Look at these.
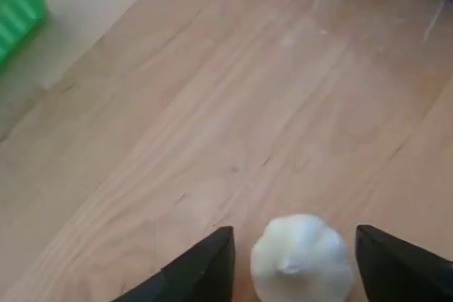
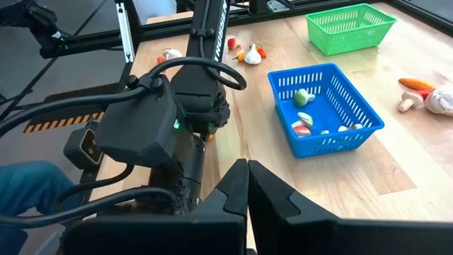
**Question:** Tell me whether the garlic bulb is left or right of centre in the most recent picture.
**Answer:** Right.

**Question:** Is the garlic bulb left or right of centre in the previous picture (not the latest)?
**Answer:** Right.

